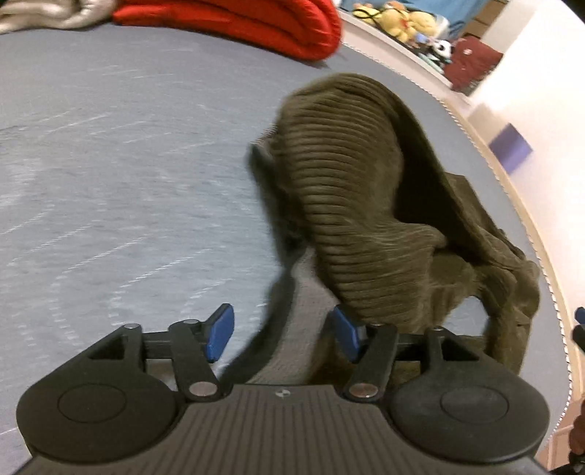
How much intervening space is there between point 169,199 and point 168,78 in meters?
0.26

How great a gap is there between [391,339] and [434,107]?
4.208 ft

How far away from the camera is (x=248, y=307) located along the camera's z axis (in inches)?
8.29

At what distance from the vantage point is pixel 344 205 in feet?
0.62

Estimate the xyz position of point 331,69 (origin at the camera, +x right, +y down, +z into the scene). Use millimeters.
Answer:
(129, -492, 649)

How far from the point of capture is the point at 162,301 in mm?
185

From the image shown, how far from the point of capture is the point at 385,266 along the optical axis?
0.17m

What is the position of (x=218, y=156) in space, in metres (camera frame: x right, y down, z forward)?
(-0.075, -0.097, 0.288)

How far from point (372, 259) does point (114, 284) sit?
0.614 ft

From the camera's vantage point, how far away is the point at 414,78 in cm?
109.4

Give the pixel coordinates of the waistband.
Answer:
(293, 329)

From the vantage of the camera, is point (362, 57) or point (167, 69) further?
point (362, 57)

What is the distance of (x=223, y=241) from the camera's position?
0.23 m

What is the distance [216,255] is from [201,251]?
0.01 meters

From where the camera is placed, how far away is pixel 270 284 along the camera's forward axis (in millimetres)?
229

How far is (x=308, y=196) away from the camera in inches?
7.56

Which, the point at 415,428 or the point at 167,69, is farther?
the point at 167,69

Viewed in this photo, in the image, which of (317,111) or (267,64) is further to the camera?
(267,64)
